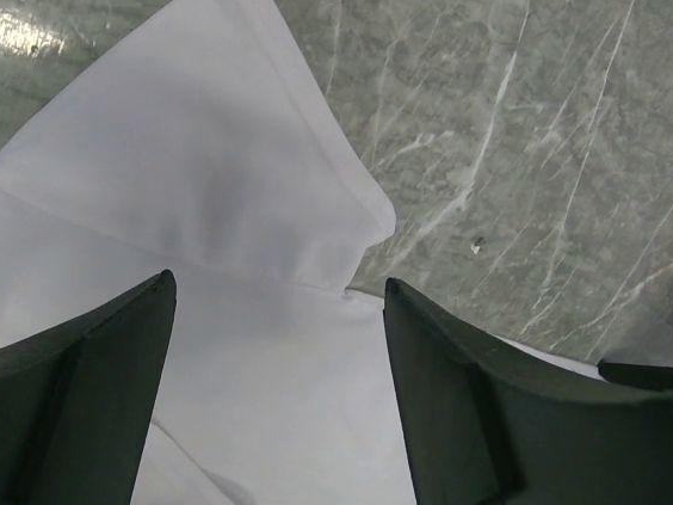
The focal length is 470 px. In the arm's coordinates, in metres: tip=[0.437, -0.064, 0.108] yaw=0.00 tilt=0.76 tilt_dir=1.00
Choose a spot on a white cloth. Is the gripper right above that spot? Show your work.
White cloth: at (196, 156)
Going straight down, the gripper lands at: (197, 221)
Gap right in the picture: about 0.000 m
Gap up in the picture: about 0.032 m
Picture right, in the arm's axes = (cos(yaw), sin(yaw)) = (cos(0.00), sin(0.00)) = (1.000, 0.000)
Picture up, in the arm's axes = (-sin(yaw), cos(yaw)) = (0.000, 1.000)
Move = gap right * picture right + gap up * picture up = 0.000 * (1.000, 0.000) + 0.032 * (0.000, 1.000) = (0.000, 0.032) m
Target = tip + move = (0.437, -0.064) + (0.000, 0.032) = (0.437, -0.032) m
Distance to move = sqrt(0.000^2 + 0.032^2) = 0.032 m
Lined up (within 0.02 m)? 0.032 >= 0.02, so no
